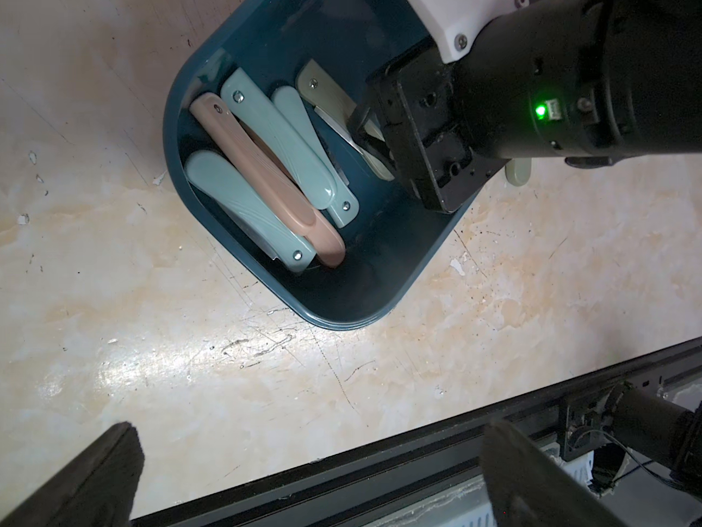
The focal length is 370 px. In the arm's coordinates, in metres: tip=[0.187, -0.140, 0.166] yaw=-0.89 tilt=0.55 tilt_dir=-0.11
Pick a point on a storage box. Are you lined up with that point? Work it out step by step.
Storage box: pixel (344, 321)
Going straight down, the gripper lands at: (209, 305)
Offset right in the picture: about 0.064 m
Offset up in the picture: about 0.000 m
Picture right, in the arm's axes = (cos(yaw), sin(yaw)) = (cos(-0.89), sin(-0.89)) = (0.629, -0.777)
Picture up, in the arm's axes = (-sin(yaw), cos(yaw)) = (0.777, 0.629)
Move = offset right * picture right + offset up * picture up = 0.064 * (0.629, -0.777) + 0.000 * (0.777, 0.629) = (0.040, -0.050) m
Target = tip + move = (0.187, -0.140) + (0.040, -0.050) = (0.227, -0.190) m
Length of the move = sqrt(0.040^2 + (-0.050)^2) = 0.064 m
Lined up (within 0.02 m)? 0.064 >= 0.02, so no
